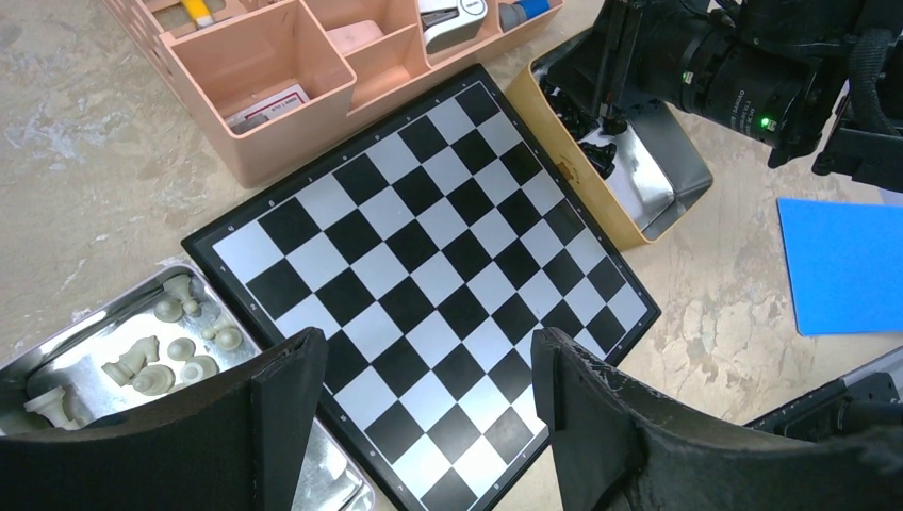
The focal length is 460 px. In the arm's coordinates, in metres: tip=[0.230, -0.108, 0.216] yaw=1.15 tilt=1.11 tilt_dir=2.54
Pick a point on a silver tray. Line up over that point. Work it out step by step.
Silver tray: pixel (61, 364)
Spot straight below the gripper: (353, 356)
Gap right in the image ≈ -0.170 m
Gap up in the image ≈ -0.008 m
Image right, in the arm's axes = (cos(yaw), sin(yaw)) = (cos(1.15), sin(1.15)) = (0.408, 0.913)
Image up, in the arm's axes = (-sin(yaw), cos(yaw)) = (-0.913, 0.408)
Move = gap right × image right + gap up × image up = -0.170 × (0.408, 0.913) + (-0.008) × (-0.913, 0.408) = (-0.062, -0.158) m
Target = tip + move = (0.230, -0.108) + (-0.062, -0.158) = (0.168, -0.266) m
Distance to move = √((-0.062)² + (-0.158)²) = 0.170 m
Lined up to begin with (within 0.02 m)? 0.170 ≥ 0.02, so no
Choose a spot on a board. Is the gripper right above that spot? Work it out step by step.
Board: pixel (424, 245)
Spot straight below the gripper: (353, 356)
Gap right in the image ≈ 0.048 m
Gap up in the image ≈ 0.085 m
Image right, in the arm's axes = (cos(yaw), sin(yaw)) = (cos(1.15), sin(1.15)) = (0.408, 0.913)
Image up, in the arm's axes = (-sin(yaw), cos(yaw)) = (-0.913, 0.408)
Move = gap right × image right + gap up × image up = 0.048 × (0.408, 0.913) + 0.085 × (-0.913, 0.408) = (-0.058, 0.079) m
Target = tip + move = (0.230, -0.108) + (-0.058, 0.079) = (0.172, -0.029) m
Distance to move = √((-0.058)² + 0.079²) = 0.098 m
Lined up (within 0.02 m)? 0.098 ≥ 0.02, so no
